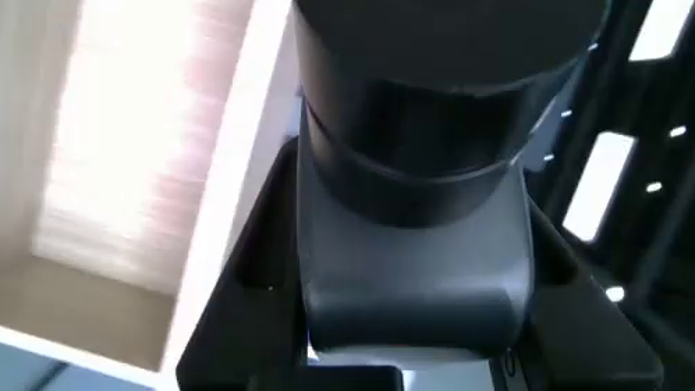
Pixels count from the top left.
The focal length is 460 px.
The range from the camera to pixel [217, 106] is 0.52 m.
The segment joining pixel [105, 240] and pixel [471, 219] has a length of 0.58 m.
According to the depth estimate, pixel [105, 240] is 0.56 m from the camera.
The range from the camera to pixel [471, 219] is 0.08 m.
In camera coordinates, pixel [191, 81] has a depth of 0.51 m.
